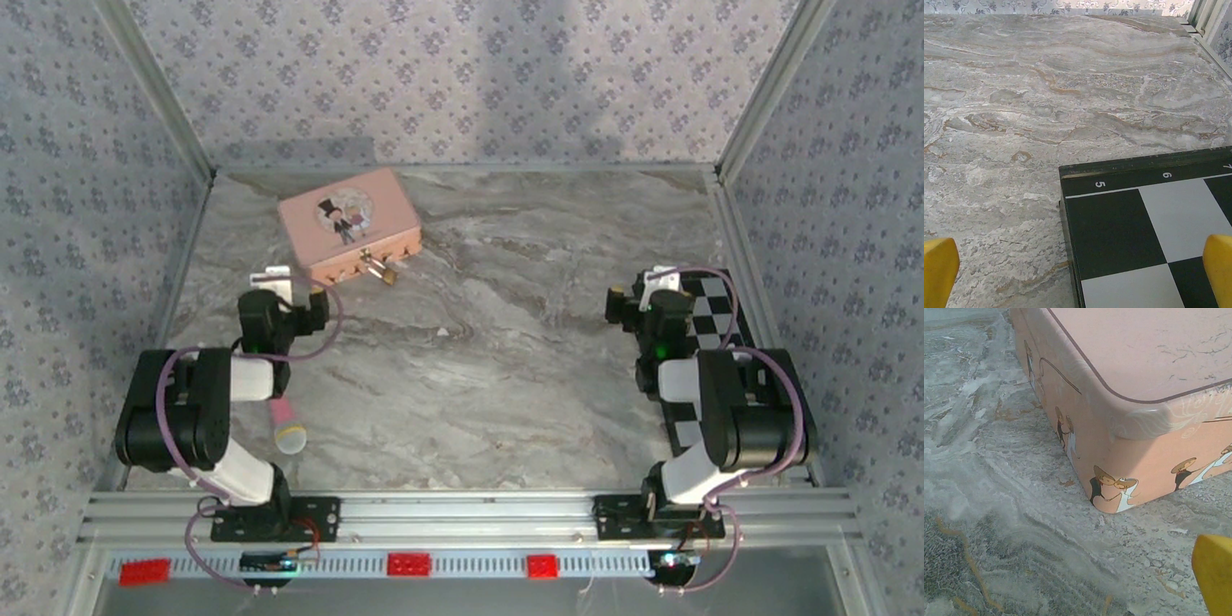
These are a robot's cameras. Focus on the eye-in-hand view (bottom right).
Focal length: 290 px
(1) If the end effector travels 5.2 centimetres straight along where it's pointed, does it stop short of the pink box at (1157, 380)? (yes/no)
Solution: No
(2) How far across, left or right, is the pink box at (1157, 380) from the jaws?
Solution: 3.8 centimetres right
